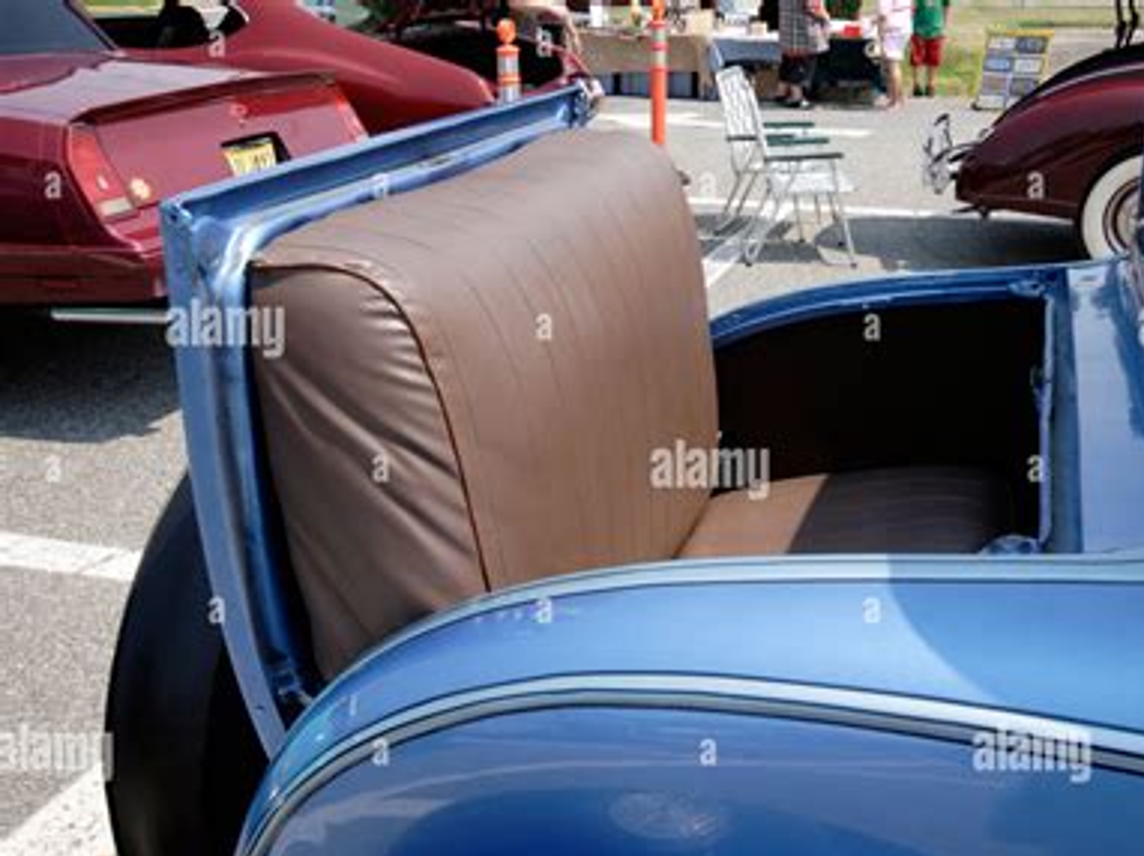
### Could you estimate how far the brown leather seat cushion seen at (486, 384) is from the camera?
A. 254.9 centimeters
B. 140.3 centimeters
A.

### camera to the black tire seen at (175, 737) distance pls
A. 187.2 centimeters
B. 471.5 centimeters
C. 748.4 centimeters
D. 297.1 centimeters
D.

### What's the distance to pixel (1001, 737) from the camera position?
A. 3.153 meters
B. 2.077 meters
B.

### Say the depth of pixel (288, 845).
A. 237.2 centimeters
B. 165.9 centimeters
A.

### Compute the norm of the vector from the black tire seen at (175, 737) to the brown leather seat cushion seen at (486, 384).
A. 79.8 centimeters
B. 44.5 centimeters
A.

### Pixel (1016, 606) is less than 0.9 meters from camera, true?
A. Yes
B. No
B.

